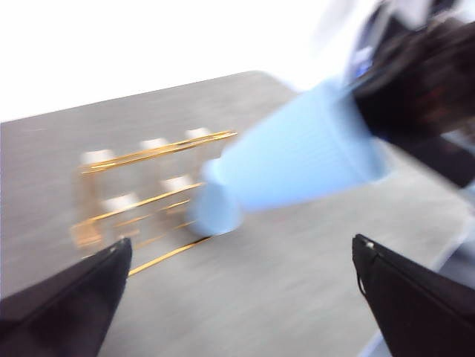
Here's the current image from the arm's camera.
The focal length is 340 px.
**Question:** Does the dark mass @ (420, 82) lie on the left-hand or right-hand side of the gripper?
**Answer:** right

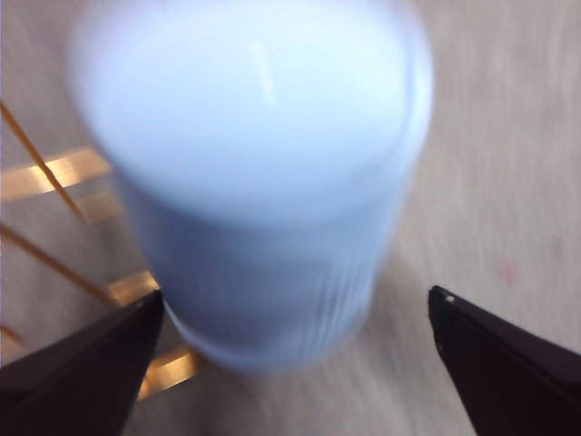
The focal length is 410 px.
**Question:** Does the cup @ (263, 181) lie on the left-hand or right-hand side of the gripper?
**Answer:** left

